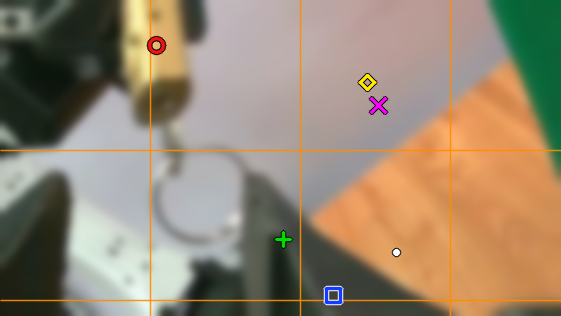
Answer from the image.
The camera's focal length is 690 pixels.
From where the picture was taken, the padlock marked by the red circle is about fourteen centimetres away.
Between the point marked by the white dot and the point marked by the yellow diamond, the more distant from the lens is the point marked by the yellow diamond.
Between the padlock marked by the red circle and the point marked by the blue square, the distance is seven centimetres.
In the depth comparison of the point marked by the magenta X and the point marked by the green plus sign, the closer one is the point marked by the green plus sign.
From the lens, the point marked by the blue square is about eight centimetres away.
